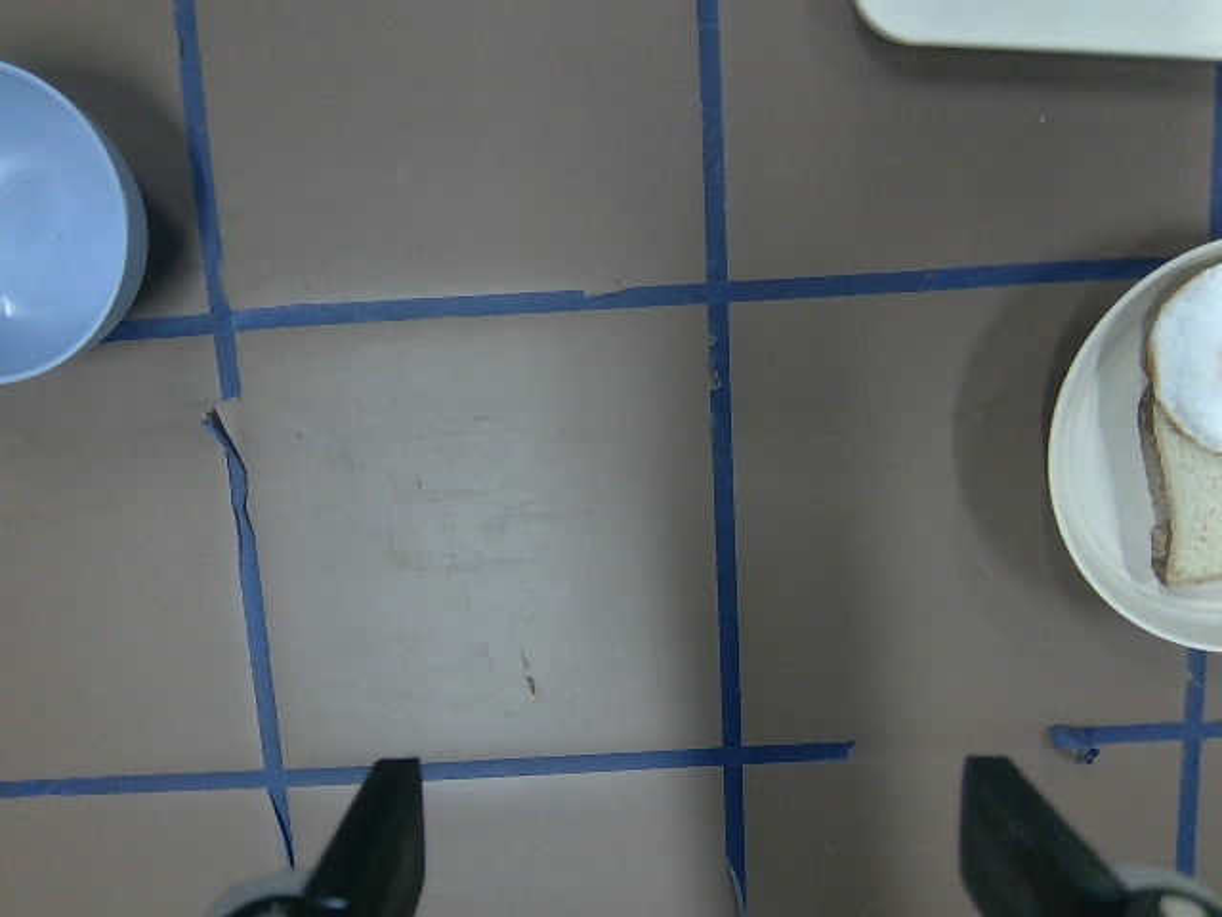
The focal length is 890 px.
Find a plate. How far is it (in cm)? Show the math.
Pixel: (1096, 469)
Endpoints: (1135, 287), (1135, 621)
Size in the image = 621 - 287 = 334 px
Actual size ≈ 15.8 cm
Depth = focal length * actual size / size in the image = 890 * 15.8 / 334 = 42.1 cm
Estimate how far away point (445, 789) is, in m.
0.466
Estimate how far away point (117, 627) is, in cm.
45.2
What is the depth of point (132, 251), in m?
0.391
